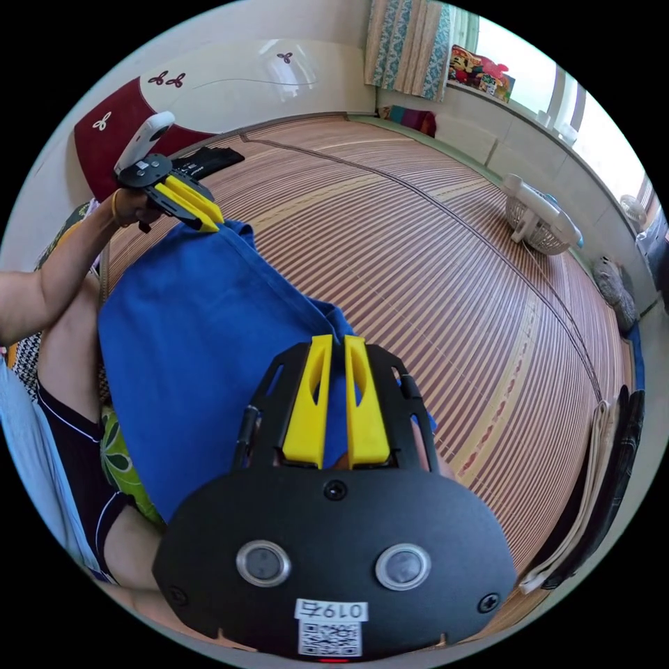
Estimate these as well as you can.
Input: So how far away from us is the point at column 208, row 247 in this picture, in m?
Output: From the look of it, the point at column 208, row 247 is 0.324 m from the camera.
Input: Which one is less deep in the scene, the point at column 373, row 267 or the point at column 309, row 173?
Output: In this photo, of the point at column 373, row 267 and the point at column 309, row 173, the one closer to the camera is the point at column 373, row 267.
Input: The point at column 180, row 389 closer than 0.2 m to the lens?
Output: No.
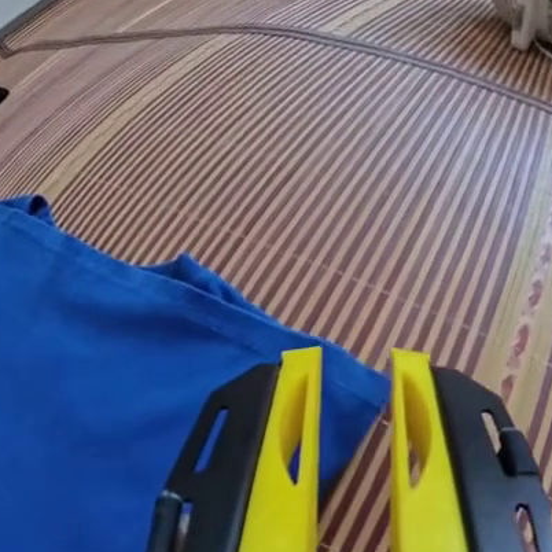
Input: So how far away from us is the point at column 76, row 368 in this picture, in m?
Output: From the look of it, the point at column 76, row 368 is 0.326 m from the camera.
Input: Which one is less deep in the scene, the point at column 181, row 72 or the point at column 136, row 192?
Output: In this photo, of the point at column 181, row 72 and the point at column 136, row 192, the one closer to the camera is the point at column 136, row 192.
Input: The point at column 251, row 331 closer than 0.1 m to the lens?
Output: No.
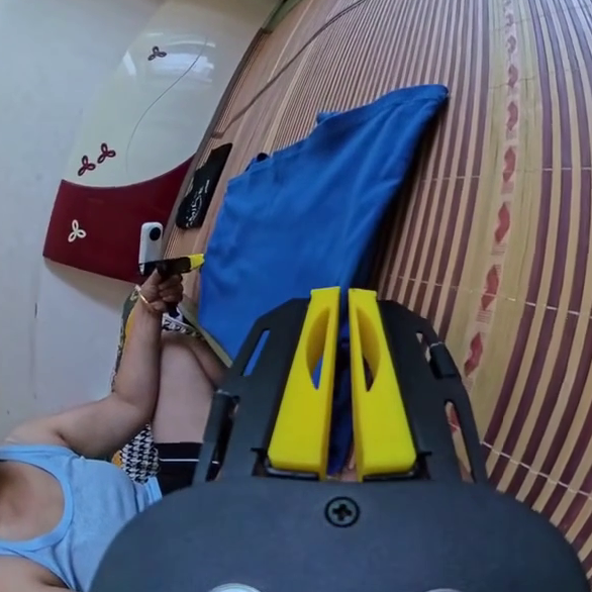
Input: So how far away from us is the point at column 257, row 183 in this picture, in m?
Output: From the look of it, the point at column 257, row 183 is 0.611 m from the camera.
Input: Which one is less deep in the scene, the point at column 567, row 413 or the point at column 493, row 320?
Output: In this photo, of the point at column 567, row 413 and the point at column 493, row 320, the one closer to the camera is the point at column 567, row 413.
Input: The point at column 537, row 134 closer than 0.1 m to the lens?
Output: No.
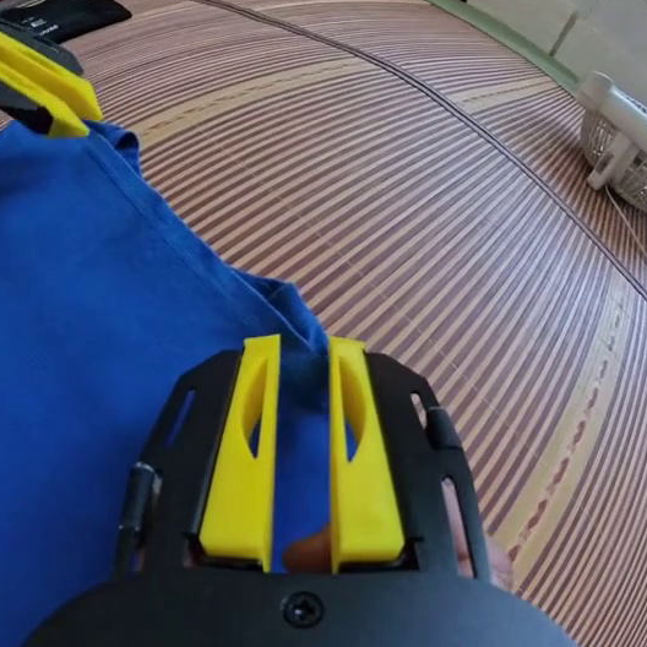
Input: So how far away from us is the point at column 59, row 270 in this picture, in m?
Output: From the look of it, the point at column 59, row 270 is 0.253 m from the camera.
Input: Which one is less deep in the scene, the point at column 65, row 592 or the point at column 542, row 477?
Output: In this photo, of the point at column 65, row 592 and the point at column 542, row 477, the one closer to the camera is the point at column 65, row 592.
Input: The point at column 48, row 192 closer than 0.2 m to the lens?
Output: No.
